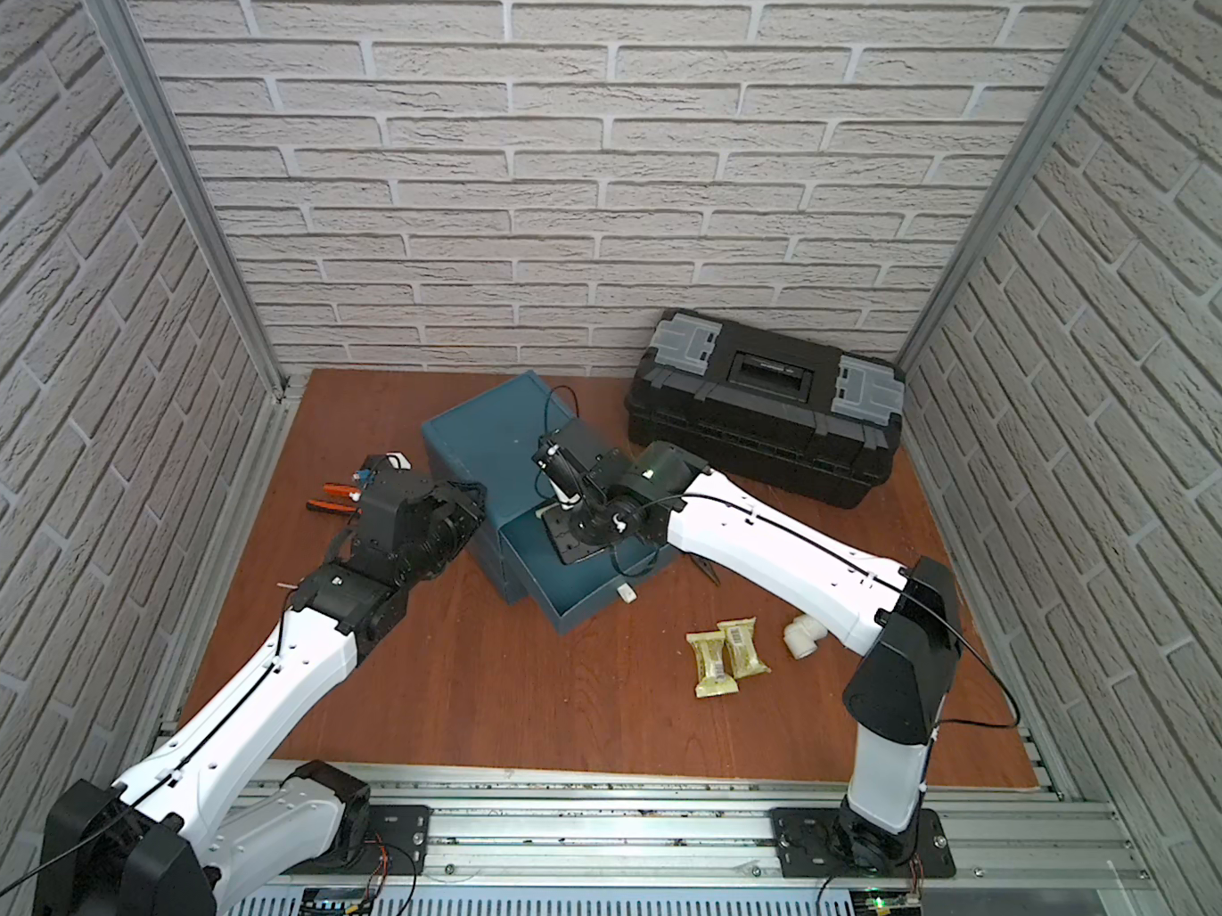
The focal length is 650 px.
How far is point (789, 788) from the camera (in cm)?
82.1
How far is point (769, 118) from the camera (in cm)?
88.6
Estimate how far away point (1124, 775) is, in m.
0.766
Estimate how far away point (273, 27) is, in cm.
80.5
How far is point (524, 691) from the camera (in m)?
0.869
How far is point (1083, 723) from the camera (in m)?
0.821
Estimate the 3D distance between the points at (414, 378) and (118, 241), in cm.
53.2
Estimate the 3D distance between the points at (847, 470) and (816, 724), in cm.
36.4
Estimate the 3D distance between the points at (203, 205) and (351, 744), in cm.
80.4
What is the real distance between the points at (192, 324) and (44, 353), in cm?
31.2
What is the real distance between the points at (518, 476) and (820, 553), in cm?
40.6
